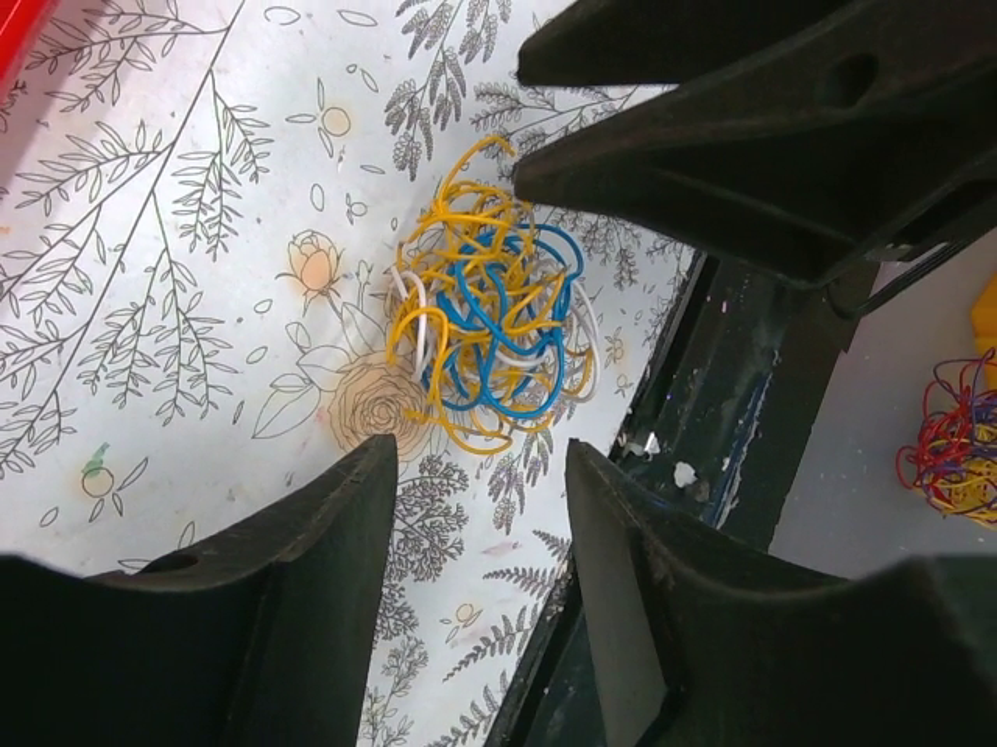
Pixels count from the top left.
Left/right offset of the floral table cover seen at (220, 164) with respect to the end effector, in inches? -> 3.1 inches to the left
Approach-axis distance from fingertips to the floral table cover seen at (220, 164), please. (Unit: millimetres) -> about 84 millimetres
